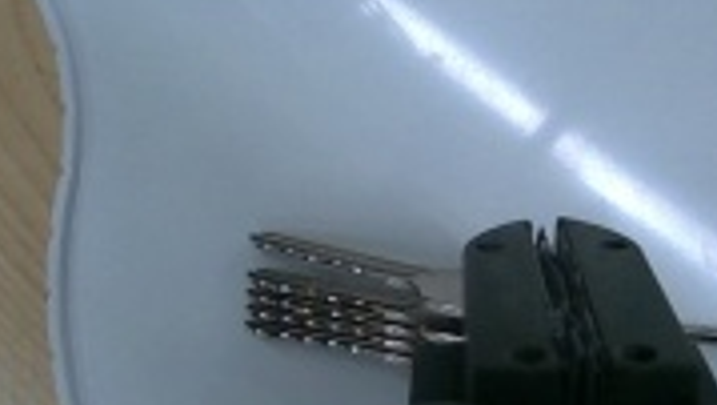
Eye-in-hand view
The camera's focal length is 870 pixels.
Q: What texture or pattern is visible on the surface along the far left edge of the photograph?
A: Light brown wood grain
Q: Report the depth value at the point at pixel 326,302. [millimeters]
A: 143 mm.
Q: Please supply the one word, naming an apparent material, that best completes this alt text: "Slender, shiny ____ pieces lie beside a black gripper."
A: Metal
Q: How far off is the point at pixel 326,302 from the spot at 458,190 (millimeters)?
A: 28 mm.
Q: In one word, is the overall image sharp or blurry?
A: Blurry
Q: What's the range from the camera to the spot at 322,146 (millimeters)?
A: 147 mm.
